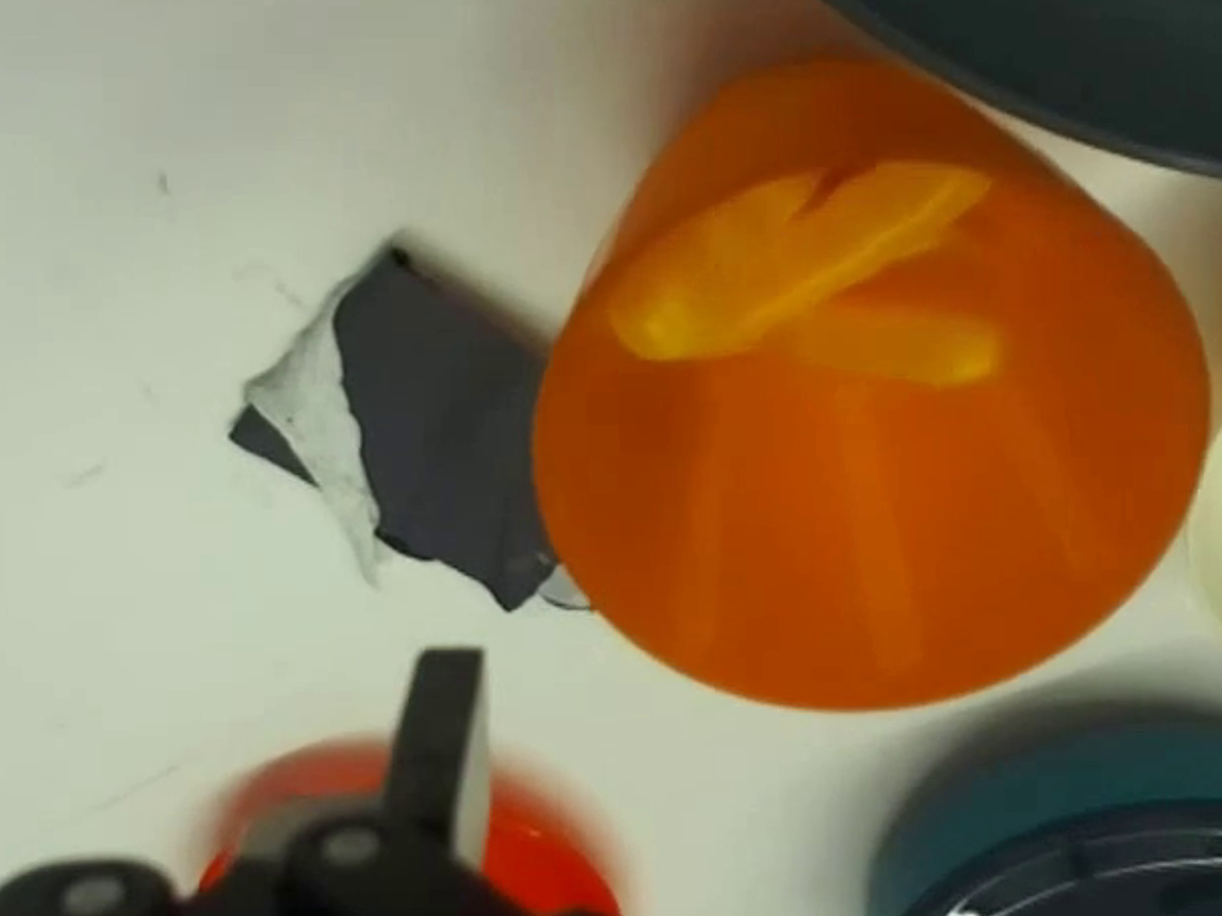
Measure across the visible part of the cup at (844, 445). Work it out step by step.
Physical size ≈ 7.2 cm
Edge pixels: (680, 672), (1048, 165)
Apparent size = √((1048 − 680)² + (672 − 165)²) = 626 px
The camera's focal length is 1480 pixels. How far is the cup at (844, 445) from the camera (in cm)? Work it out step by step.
Distance = focal length × physical size ÷ apparent size = 1480 × 7.2 ÷ 626 = 17.0 cm
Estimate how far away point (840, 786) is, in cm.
31.2
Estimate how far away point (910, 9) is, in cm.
19.0
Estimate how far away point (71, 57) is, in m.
0.228
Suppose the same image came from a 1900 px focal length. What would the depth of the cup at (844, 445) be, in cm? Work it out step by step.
Distance = focal length × physical size ÷ apparent size = 1900 × 7.2 ÷ 626 = 21.9 cm
